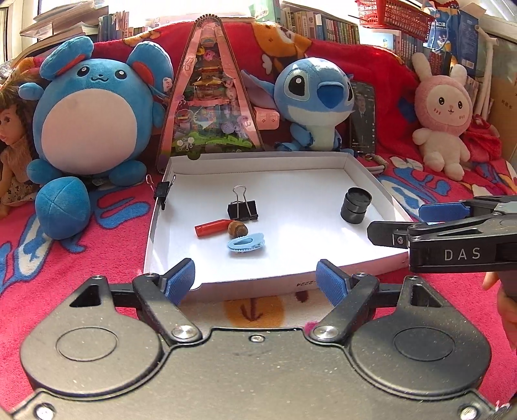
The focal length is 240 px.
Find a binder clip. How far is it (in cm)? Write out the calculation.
Position in the image: (243, 210)
Opposite edges: (229, 204), (254, 201)
Span in the image = √((254 - 229)² + (204 - 201)²) = 25 px
True span ≈ 3.1 cm
Depth = focal length · true span / span in the image = 240 · 3.1 / 25 = 29.8 cm
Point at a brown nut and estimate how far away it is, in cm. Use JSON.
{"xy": [237, 229], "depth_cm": 25.0}
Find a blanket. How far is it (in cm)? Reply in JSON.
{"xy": [52, 260], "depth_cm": 20.1}
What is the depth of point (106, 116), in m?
0.258
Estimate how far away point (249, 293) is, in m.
0.198
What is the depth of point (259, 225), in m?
0.281
